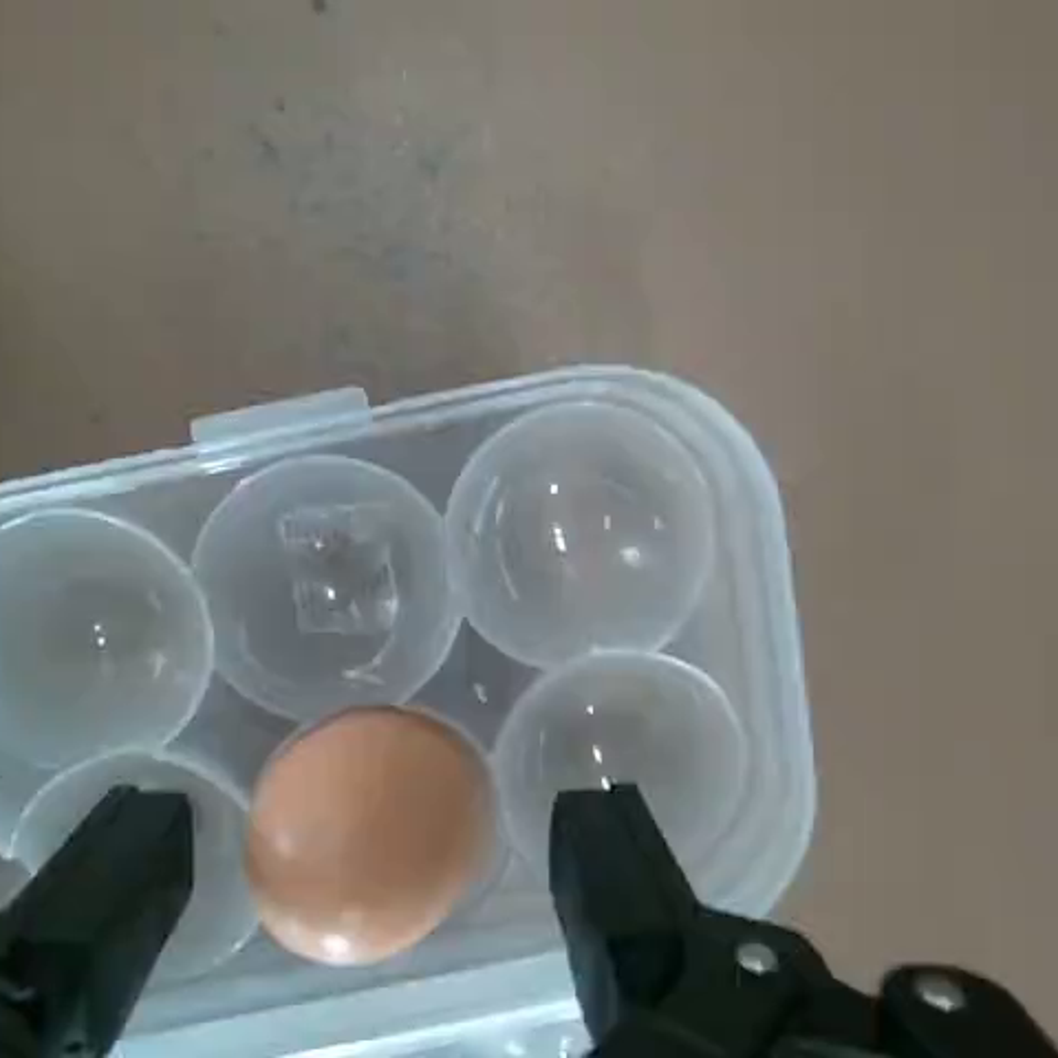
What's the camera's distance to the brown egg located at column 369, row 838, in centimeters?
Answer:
14 cm.
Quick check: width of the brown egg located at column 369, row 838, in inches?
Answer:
2 in.
